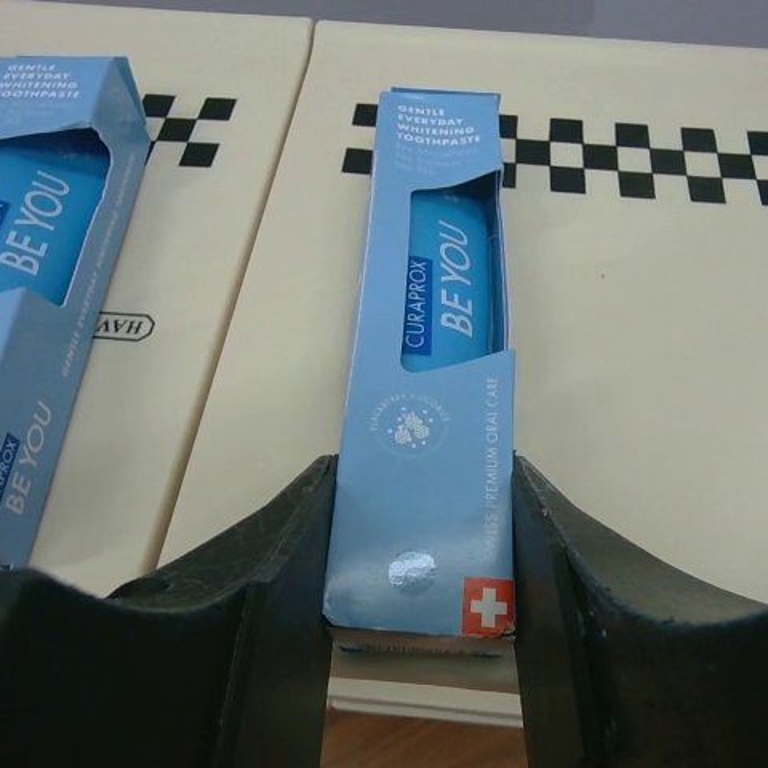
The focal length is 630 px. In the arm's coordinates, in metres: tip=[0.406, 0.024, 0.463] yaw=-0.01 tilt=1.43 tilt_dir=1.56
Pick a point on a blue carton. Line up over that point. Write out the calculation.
Blue carton: at (16, 232)
Going straight down, the gripper lands at: (422, 469)
Offset right in the image ≈ -0.112 m
Offset up in the image ≈ 0.064 m
Image right, in the arm's axes = (cos(yaw), sin(yaw)) = (cos(-0.01), sin(-0.01)) = (1.000, -0.010)
Image up, in the arm's axes = (-sin(yaw), cos(yaw)) = (0.010, 1.000)
Move = offset right * image right + offset up * image up = -0.112 * (1.000, -0.010) + 0.064 * (0.010, 1.000) = (-0.111, 0.065) m
New position = tip + move = (0.406, 0.024) + (-0.111, 0.065) = (0.295, 0.089) m
Length of the move = sqrt((-0.111)^2 + 0.065^2) = 0.129 m
Lined up before the move (within 0.02 m)? 0.129 >= 0.02, so no
